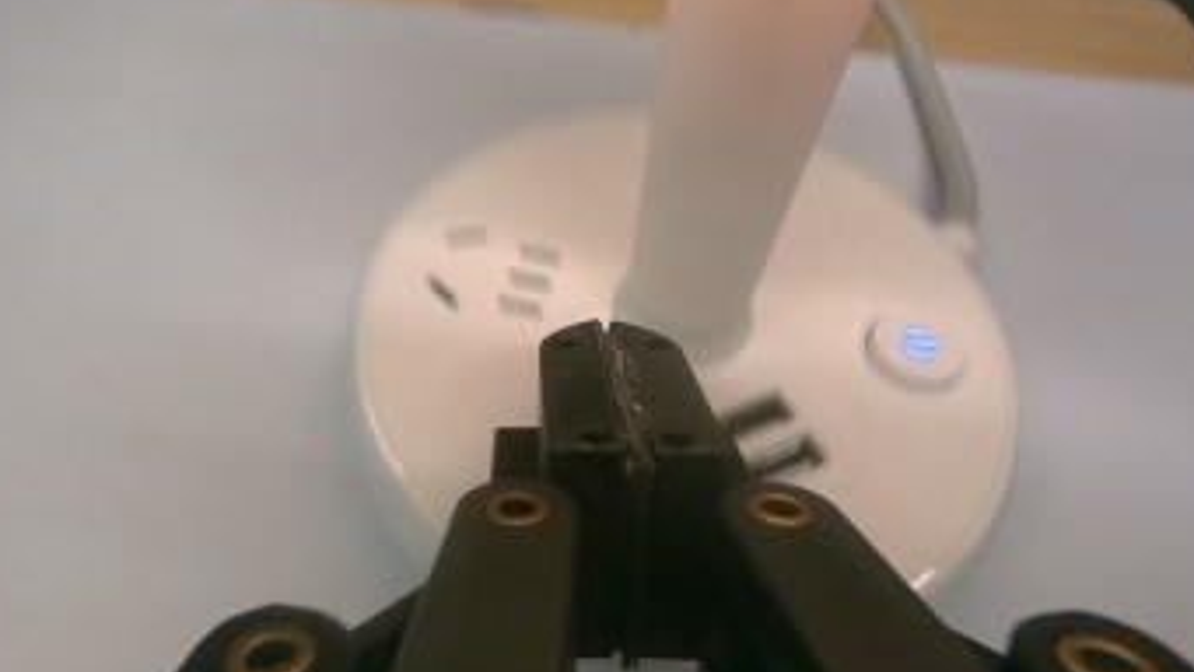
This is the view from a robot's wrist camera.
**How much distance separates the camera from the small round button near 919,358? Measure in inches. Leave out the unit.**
5.0

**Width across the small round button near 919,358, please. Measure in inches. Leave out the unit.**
0.7

